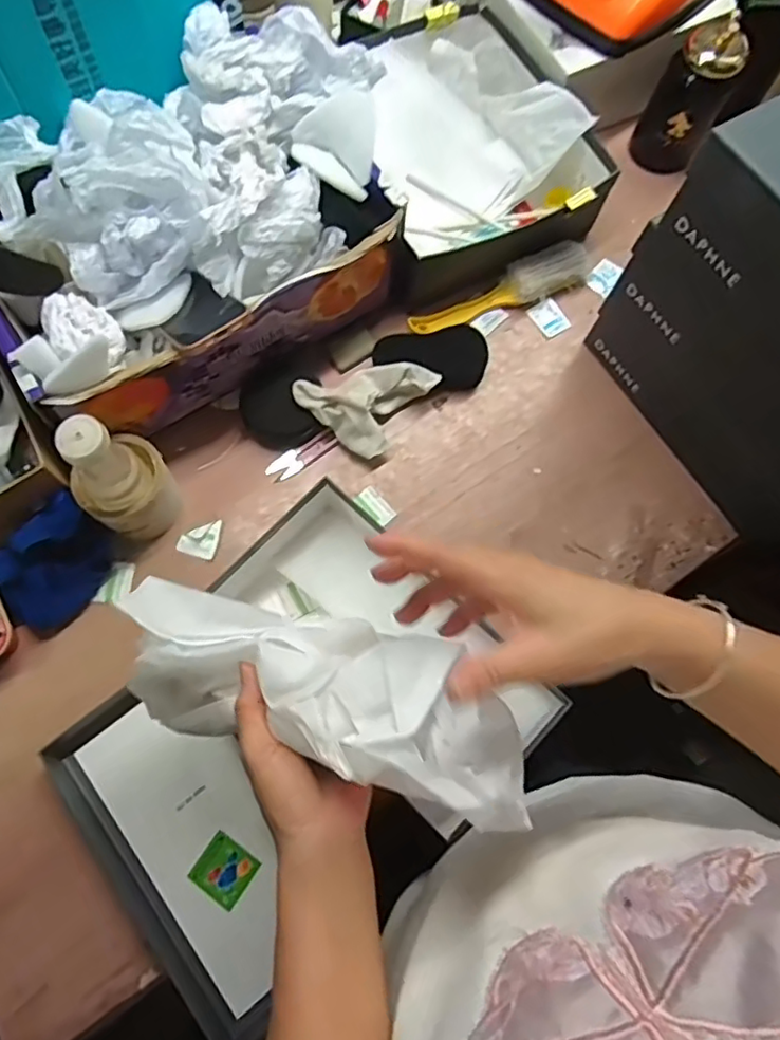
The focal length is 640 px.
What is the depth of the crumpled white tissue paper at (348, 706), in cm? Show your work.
Opposite edges: (118, 606), (523, 760)
True span ≈ 27.1 cm
Apparent span = √((523 − 118)² + (760 − 606)²) = 433 px
Depth = focal length × true span ÷ apparent span = 640 × 27.1 ÷ 433 = 40.1 cm
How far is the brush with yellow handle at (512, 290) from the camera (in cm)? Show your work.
Opposite edges: (410, 331), (588, 256)
True span ≈ 22.2 cm
Apparent span = √((588 − 410)² + (331 − 256)²) = 193 px
Depth = focal length × true span ÷ apparent span = 640 × 22.2 ÷ 193 = 73.6 cm
